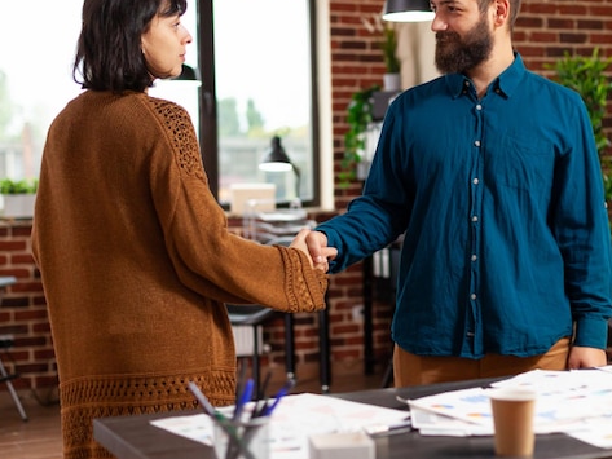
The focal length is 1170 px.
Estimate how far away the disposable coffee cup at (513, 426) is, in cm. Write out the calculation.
Opposite edges: (513, 387), (513, 457)
Real span across the view ~ 10.2 cm
Apparent span = 457 - 387 = 70 px
Distance from the camera = focal length * real span / apparent span = 1170 * 10.2 / 70 = 170.5 cm
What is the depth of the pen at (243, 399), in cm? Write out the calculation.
Opposite edges: (253, 380), (234, 420)
Real span across the view ~ 6.0 cm
Apparent span = sqrt((253 - 234)**2 + (420 - 380)**2) = 44 px
Distance from the camera = focal length * real span / apparent span = 1170 * 6.0 / 44 = 159.5 cm
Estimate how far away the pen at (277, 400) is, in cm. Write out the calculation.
Opposite edges: (292, 380), (263, 416)
Real span across the view ~ 6.2 cm
Apparent span = sqrt((292 - 263)**2 + (416 - 380)**2) = 46 px
Distance from the camera = focal length * real span / apparent span = 1170 * 6.2 / 46 = 157.7 cm
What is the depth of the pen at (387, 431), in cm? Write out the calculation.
Opposite edges: (369, 435), (411, 424)
Real span across the view ~ 7.0 cm
Apparent span = sqrt((411 - 369)**2 + (435 - 424)**2) = 43 px
Distance from the camera = focal length * real span / apparent span = 1170 * 7.0 / 43 = 190.5 cm
